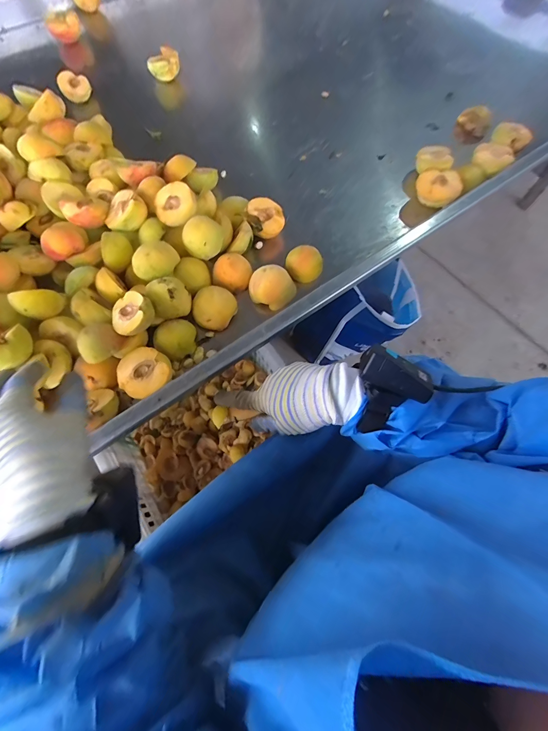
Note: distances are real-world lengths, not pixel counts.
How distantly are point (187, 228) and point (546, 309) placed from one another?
3.715 ft

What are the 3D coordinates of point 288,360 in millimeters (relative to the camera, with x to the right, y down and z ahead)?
(39, -15, 868)

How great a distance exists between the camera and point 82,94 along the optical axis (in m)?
0.630

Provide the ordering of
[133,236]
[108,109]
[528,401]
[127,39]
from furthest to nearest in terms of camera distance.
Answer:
1. [127,39]
2. [108,109]
3. [133,236]
4. [528,401]

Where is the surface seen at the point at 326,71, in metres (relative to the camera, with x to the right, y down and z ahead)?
(0.122, -0.679, 0.737)

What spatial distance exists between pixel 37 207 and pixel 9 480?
1.432 ft

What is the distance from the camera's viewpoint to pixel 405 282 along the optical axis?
1.993 feet

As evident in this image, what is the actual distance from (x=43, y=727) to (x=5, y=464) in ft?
0.553

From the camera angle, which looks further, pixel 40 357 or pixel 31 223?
pixel 31 223

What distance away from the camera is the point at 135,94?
683 mm

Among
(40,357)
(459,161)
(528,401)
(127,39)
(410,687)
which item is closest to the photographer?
(410,687)

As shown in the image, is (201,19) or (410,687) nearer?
(410,687)

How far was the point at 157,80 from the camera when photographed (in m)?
0.655

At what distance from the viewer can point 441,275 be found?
92.7cm

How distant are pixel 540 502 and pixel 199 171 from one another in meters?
0.610

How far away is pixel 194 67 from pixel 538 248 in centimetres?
121.6

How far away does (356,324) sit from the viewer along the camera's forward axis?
2.141 ft

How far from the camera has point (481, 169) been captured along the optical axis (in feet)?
1.720

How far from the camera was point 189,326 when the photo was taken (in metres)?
0.460

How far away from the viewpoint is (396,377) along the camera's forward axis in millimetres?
296

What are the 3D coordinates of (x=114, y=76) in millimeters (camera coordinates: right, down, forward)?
(-340, -615, 678)

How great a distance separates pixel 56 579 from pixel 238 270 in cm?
40.0
